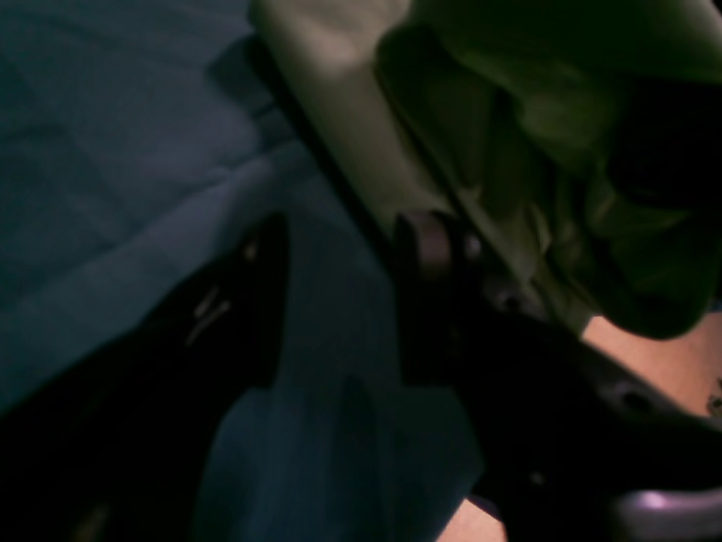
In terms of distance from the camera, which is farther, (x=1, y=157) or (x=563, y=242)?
(x=563, y=242)

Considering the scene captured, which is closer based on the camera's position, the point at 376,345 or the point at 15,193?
the point at 15,193

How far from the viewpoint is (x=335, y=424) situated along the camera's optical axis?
15.3 cm

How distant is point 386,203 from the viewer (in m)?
0.153

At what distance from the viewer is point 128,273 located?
0.425 feet

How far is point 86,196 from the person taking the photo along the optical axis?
0.127 metres

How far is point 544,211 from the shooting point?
0.174 meters

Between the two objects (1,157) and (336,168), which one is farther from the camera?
(336,168)

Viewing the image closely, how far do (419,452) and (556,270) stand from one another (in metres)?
0.098

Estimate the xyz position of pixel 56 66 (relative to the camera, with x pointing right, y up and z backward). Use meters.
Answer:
(-0.096, 0.065, -0.127)

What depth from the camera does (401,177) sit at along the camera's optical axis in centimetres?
15.1

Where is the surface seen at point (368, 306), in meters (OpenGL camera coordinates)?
(0.003, -0.014, -0.164)

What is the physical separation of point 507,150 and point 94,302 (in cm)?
15.9

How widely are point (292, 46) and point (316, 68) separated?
12mm

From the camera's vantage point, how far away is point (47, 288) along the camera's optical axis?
0.393 ft

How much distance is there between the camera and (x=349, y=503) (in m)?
0.152

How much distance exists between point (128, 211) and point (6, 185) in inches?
1.30

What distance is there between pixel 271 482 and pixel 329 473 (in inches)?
0.84

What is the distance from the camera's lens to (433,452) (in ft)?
0.554

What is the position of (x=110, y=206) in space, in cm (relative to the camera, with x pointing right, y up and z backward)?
(-8.0, 2.1, -12.9)

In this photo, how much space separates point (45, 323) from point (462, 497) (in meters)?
0.167
